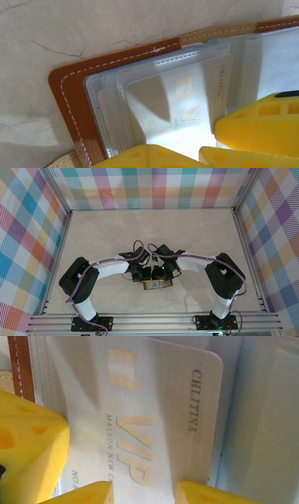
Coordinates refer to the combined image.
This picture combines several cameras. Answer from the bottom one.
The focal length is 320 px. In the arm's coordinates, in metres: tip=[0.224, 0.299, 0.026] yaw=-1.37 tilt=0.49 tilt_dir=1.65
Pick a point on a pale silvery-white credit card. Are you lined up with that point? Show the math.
Pale silvery-white credit card: at (153, 418)
Spot straight below the gripper: (154, 485)
Gap right in the picture ≈ 0.000 m
Gap up in the picture ≈ 0.025 m
Picture right, in the arm's axes = (cos(yaw), sin(yaw)) = (cos(-1.37), sin(-1.37)) = (0.199, -0.980)
Picture up, in the arm's axes = (-sin(yaw), cos(yaw)) = (0.980, 0.199)
Move = gap right × picture right + gap up × picture up = 0.000 × (0.199, -0.980) + 0.025 × (0.980, 0.199) = (0.025, 0.005) m
Goal = tip + move = (0.224, 0.299) + (0.025, 0.005) = (0.249, 0.304) m
Length of the move = √(0.025² + 0.005²) = 0.025 m
Lined up (within 0.02 m)? 0.025 ≥ 0.02, so no
